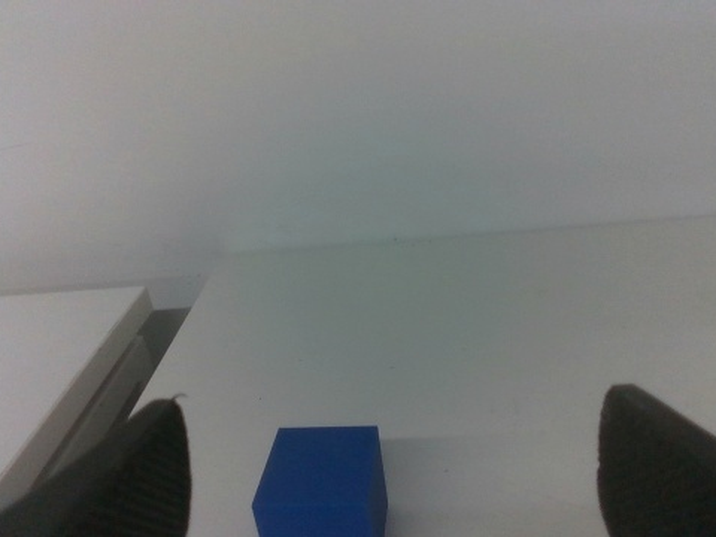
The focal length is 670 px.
Question: Up or down, in the image from the gripper's camera, to point the fingers at the blue cube seen at column 319, row 494?
Answer: down

Question: would 0.062 metres of forward travel leave the gripper short of the blue cube seen at column 319, row 494
Answer: yep

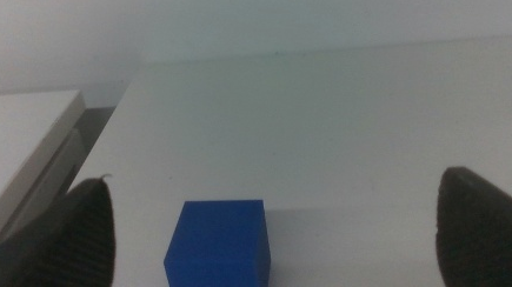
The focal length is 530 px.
Question: Up or down, in the image from the gripper's camera, to point the fingers at the blue cube seen at column 219, row 253?
Answer: down

Question: would 0.3 metres of forward travel leave the gripper short of the blue cube seen at column 219, row 253
Answer: nope

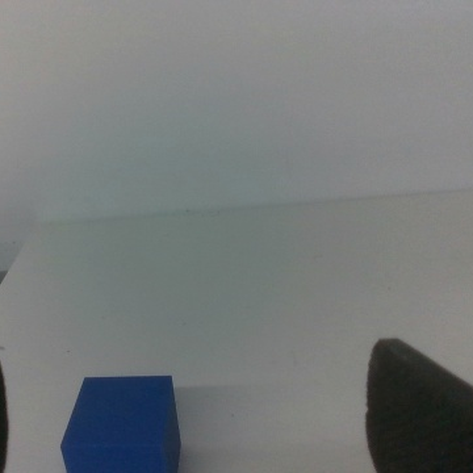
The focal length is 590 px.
Question: Up or down, in the image from the gripper's camera, to point the fingers at the blue cube seen at column 121, row 439?
Answer: down

Question: would 0.06 metres of forward travel leave the gripper short of the blue cube seen at column 121, row 439
Answer: yep

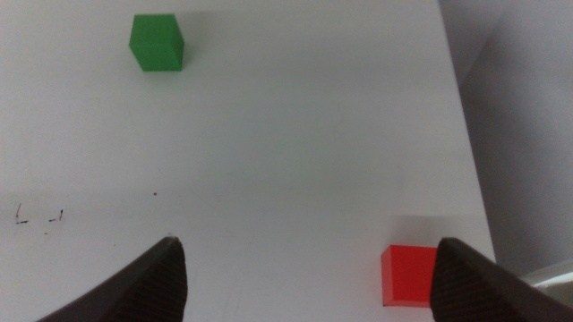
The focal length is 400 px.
Question: Up or down, in the image from the gripper's camera, to point the fingers at the cube seen at column 156, row 39?
Answer: up

Question: would 0.31 metres of forward travel leave the gripper short of the cube seen at column 156, row 39
Answer: yep

